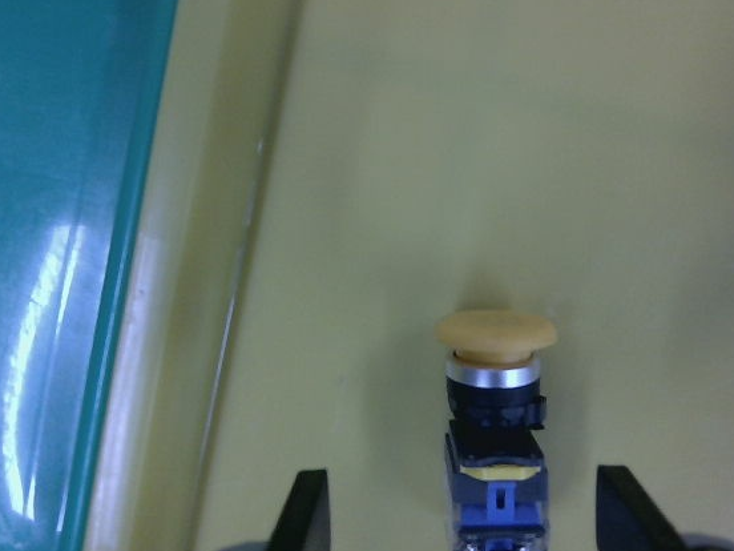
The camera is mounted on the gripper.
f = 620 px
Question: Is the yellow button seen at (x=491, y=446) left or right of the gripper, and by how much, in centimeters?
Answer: Right: 1.0 cm

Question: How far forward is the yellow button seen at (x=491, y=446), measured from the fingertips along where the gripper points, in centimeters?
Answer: 2.2 cm

